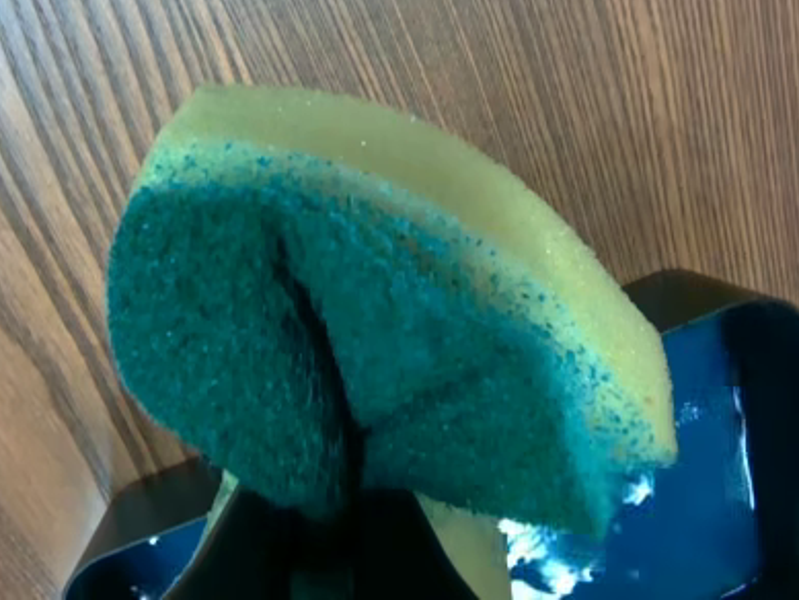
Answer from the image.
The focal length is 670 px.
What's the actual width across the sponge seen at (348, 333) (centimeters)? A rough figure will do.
Maybe 5cm.
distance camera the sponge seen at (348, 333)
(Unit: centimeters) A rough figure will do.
The depth is 7cm.
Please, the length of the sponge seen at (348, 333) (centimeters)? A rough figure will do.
Probably 7cm.
